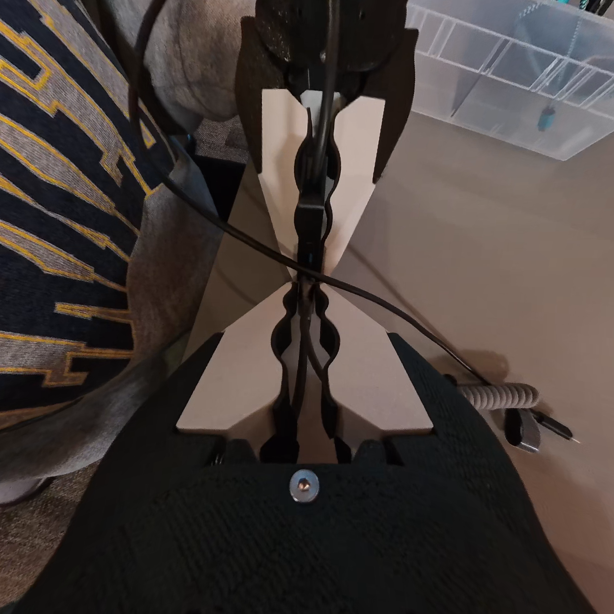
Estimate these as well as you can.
* **point <32, 428> depth from viewpoint:** 20 cm
* **deeper object, point <81, 479> vs point <389, 6>:** point <81, 479>
* **depth of point <96, 316>:** 15 cm
* **d(point <542, 173>, point <329, 272>):** 28 cm
* **far object point <329, 272> vs point <75, 462>:** point <75, 462>
